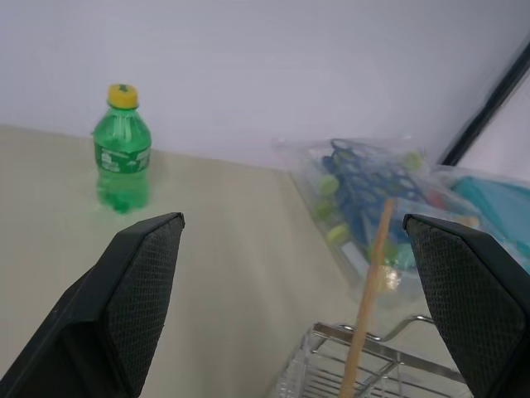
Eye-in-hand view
1. Please report the distance between the lens and the green soda bottle @ (122,150). Report lengths in metres.
0.368
2. How wide should I open the fingers to get around the green soda bottle @ (122,150)? Report lengths in metres.
0.061
